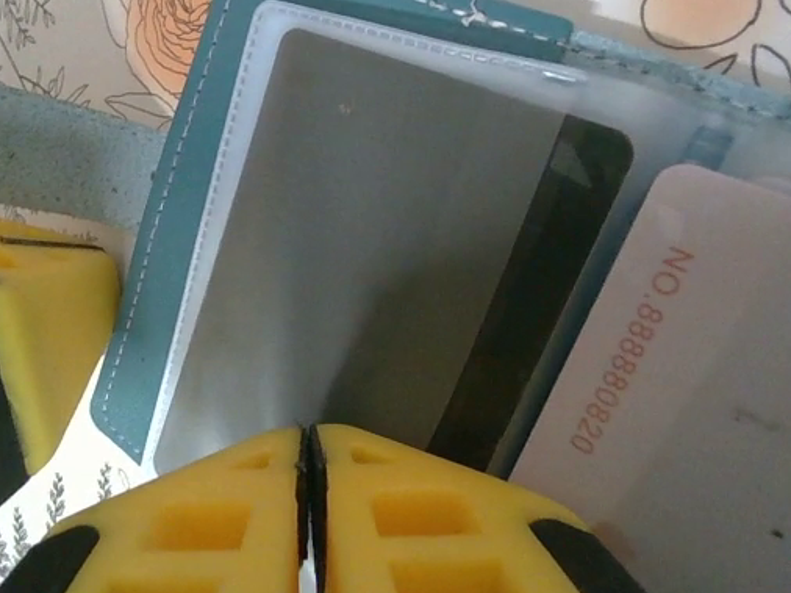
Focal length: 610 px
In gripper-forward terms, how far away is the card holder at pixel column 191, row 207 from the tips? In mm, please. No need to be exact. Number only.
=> 32
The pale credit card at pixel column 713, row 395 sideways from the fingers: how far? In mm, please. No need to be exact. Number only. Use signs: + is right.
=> +43
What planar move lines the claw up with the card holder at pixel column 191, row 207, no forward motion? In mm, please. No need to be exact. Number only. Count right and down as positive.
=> -21, -27
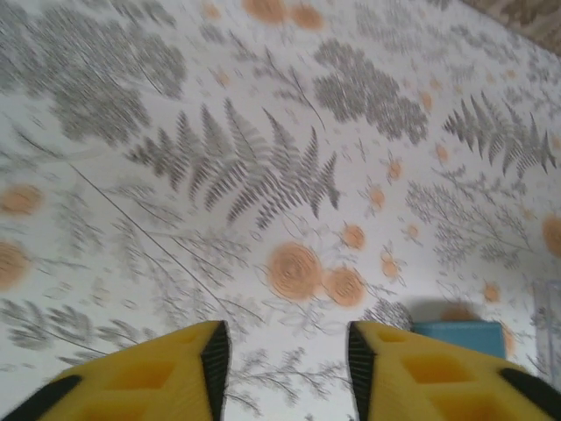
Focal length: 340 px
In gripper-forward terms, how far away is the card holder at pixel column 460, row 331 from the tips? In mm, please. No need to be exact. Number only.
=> 112
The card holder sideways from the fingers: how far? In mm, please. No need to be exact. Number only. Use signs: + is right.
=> +125
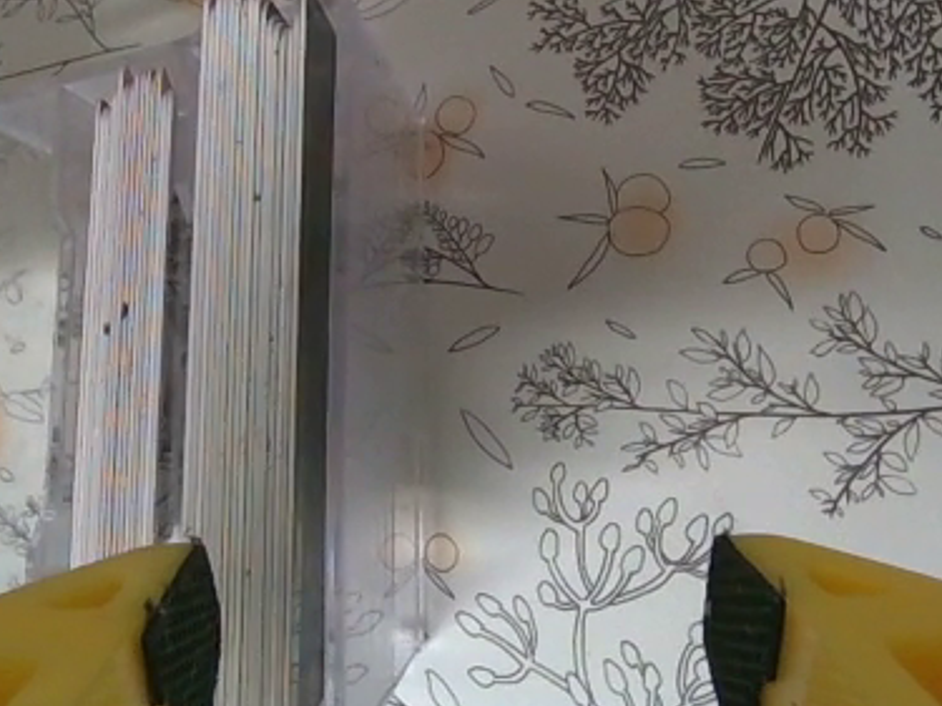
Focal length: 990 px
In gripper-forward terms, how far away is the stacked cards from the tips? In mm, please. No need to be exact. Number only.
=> 30
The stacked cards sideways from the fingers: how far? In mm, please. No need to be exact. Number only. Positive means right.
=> -30
